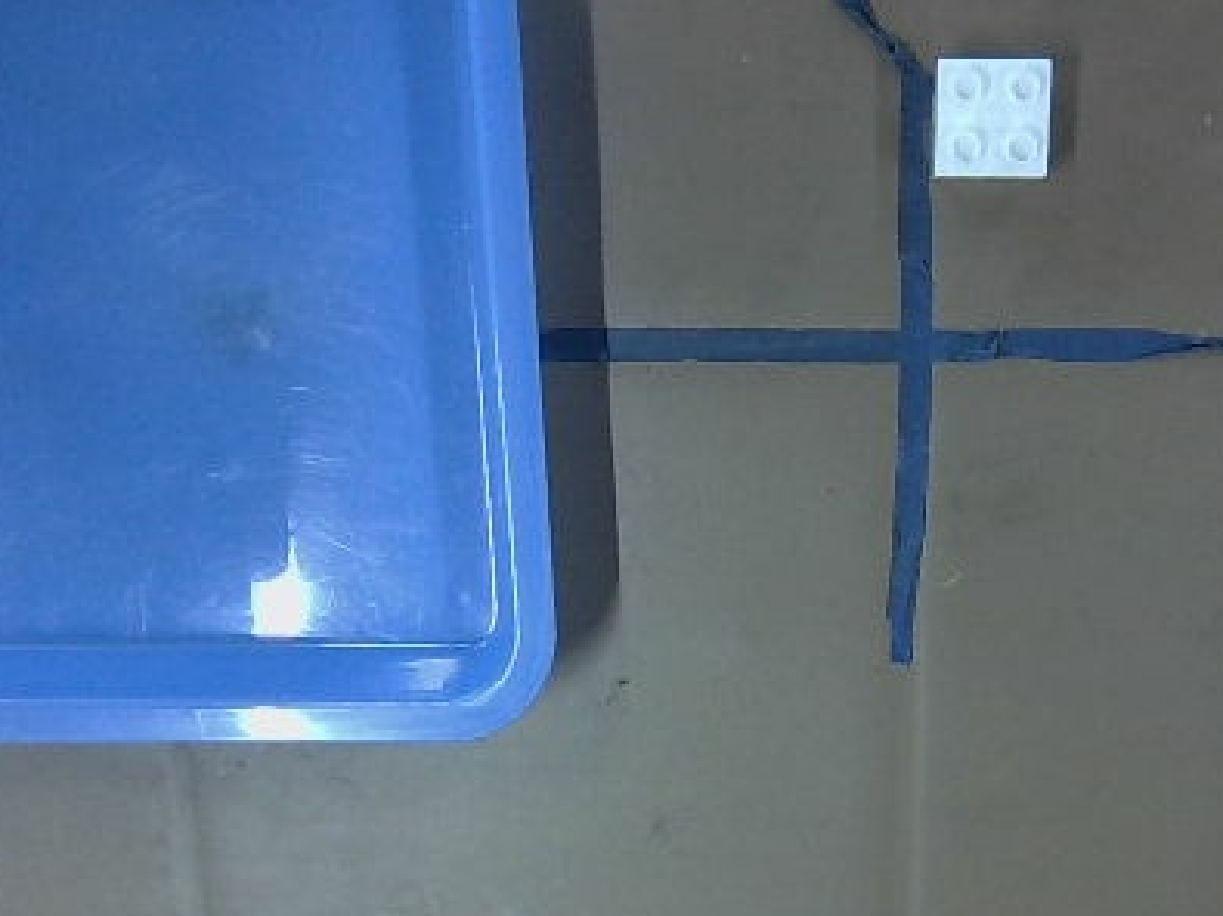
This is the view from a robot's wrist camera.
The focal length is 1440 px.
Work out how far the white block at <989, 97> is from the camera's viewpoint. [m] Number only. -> 0.404
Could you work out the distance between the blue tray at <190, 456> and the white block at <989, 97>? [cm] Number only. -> 27.2
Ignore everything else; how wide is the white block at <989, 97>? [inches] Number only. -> 1.2
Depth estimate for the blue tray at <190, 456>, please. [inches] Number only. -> 18.1
